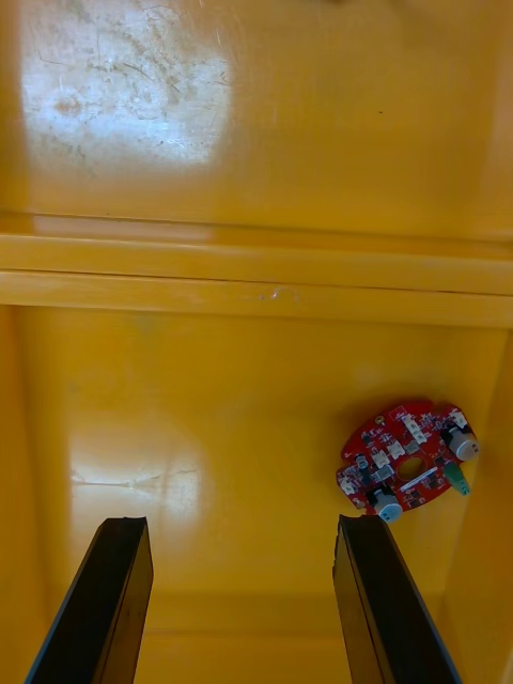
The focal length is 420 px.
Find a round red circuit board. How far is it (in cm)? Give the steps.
Position in the image: (410, 452)
Edge pixels: (341, 489), (469, 425)
Apparent span = √((469 - 341)² + (489 - 425)²) = 143 px
True span ≈ 8.9 cm
Depth = focal length · true span / apparent span = 420 · 8.9 / 143 = 26.1 cm
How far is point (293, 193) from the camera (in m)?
0.23
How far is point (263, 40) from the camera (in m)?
0.21
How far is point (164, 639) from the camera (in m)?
0.32
